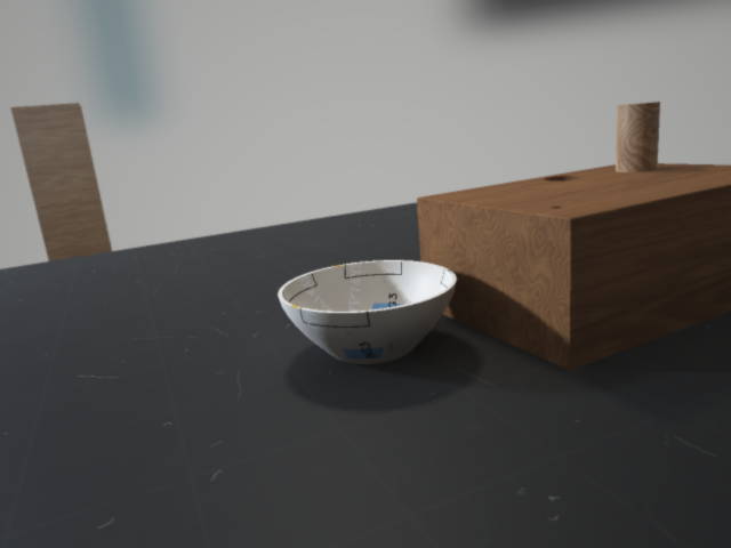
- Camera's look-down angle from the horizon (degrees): 15
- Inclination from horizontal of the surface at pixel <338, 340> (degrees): 56
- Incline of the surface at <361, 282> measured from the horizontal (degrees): 62
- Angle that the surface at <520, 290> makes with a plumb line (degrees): 0
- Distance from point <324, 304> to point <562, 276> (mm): 138
